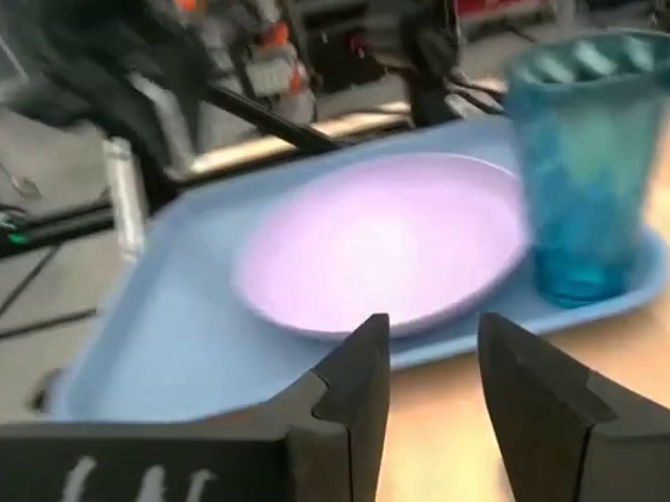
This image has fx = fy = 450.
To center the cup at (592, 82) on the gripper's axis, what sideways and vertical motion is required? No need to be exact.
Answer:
right 8cm / up 6cm
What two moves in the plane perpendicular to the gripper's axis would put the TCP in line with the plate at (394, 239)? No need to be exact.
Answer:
left 1cm / down 7cm
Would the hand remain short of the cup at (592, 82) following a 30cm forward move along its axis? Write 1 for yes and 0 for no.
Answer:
0
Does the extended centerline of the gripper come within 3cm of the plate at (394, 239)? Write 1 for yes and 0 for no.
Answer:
0
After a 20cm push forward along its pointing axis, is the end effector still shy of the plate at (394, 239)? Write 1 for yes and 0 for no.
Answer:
1
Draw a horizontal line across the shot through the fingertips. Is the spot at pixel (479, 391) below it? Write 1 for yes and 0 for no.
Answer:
1
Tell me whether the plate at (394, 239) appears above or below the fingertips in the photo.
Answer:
above
